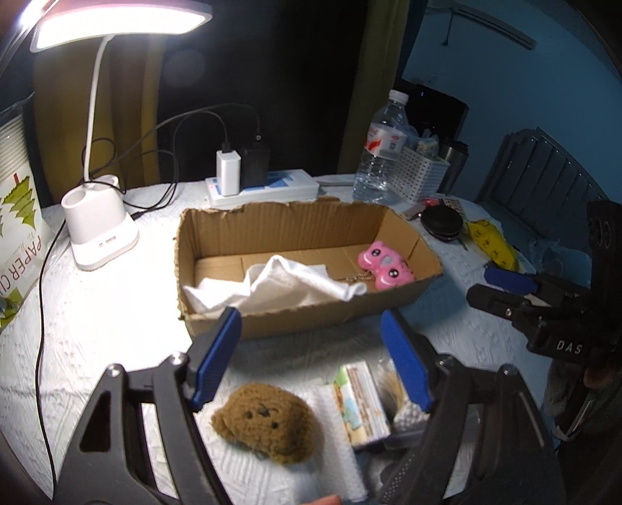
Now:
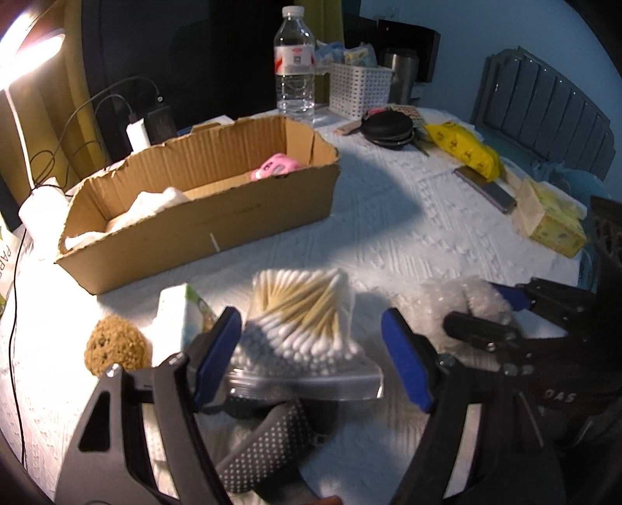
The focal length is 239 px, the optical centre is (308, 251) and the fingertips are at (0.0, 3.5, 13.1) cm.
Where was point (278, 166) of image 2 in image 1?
[386, 256]
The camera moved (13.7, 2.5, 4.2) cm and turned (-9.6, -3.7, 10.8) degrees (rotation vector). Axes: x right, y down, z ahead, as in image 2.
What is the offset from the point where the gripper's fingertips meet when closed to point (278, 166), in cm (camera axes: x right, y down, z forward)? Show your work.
Same point in image 1: (386, 256)
Lens distortion: small
Without the rotation = (386, 256) rotated by (9.6, 3.7, -10.8) degrees = (401, 199)
Parallax in x = 401 − 278 = 123 px
Pixels from centre = 401 − 308 = 93 px
Depth = (focal length × move right − pixels from centre × move ahead) / parallax = (239 × 13.7 − 93 × 4.2) / 123 = (3274.3 − 390.6) / 123 = 2883.7 / 123 = 23.4 cm
Right of the camera ≈ -3.1 cm
Down from the camera ≈ -8.7 cm
Offset = (right, down, depth) − fingertips = (-3.1, -8.7, 23.4) − (0.0, 3.5, 13.1) = (-3.1, -12.2, 10.3) cm
Between the fingers? no
